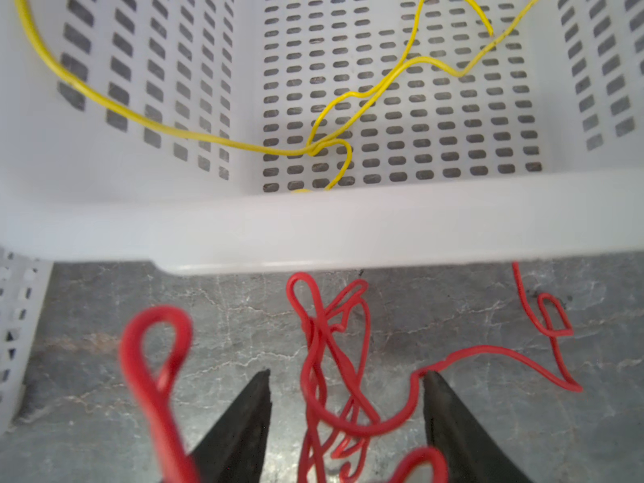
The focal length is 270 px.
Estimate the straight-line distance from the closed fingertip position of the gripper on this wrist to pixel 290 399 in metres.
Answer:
0.076

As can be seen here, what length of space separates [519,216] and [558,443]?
15.3 centimetres

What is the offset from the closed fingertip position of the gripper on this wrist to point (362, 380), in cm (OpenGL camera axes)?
(1.5, -2.6, -5.7)

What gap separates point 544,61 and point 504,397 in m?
0.185

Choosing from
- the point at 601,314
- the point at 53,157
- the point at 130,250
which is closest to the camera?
the point at 130,250

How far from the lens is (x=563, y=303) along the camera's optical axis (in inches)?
5.51

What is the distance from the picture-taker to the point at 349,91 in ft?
0.560

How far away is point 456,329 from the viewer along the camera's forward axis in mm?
148

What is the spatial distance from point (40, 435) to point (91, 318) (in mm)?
66

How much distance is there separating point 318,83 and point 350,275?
4.61 inches

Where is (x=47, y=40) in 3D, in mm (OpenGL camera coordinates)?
(-83, 58, -89)

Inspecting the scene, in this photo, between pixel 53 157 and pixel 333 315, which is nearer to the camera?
pixel 53 157

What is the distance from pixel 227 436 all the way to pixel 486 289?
14.2 cm

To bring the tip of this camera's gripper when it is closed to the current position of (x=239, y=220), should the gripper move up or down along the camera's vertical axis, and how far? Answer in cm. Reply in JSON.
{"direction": "up", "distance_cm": 5.2}

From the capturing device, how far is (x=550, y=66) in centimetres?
14.7

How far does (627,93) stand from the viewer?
114 mm

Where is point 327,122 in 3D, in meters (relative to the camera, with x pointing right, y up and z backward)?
(0.004, 0.070, -0.169)

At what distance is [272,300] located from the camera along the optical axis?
168mm

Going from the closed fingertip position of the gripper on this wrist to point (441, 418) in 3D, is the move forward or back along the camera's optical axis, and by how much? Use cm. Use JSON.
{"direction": "back", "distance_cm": 2.7}

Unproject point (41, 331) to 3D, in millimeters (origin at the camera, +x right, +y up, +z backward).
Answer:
(-175, -52, -190)

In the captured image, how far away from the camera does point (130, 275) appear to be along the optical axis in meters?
0.186

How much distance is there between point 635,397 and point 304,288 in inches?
7.22

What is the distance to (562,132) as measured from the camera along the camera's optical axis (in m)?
0.141

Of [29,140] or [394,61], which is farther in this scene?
[394,61]

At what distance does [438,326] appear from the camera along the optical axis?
15.0 cm

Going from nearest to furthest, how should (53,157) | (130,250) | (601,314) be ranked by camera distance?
(130,250) < (53,157) < (601,314)

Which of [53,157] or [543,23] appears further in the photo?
[543,23]
